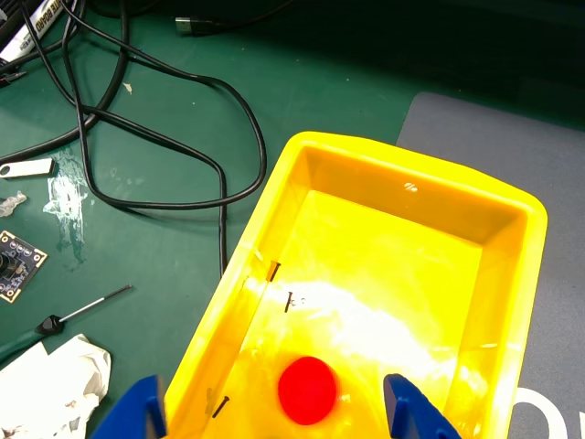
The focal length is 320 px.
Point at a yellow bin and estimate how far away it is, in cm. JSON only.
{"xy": [407, 251], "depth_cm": 19.3}
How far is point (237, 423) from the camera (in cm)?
17.4
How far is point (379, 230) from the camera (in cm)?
19.9
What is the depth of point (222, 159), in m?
0.233
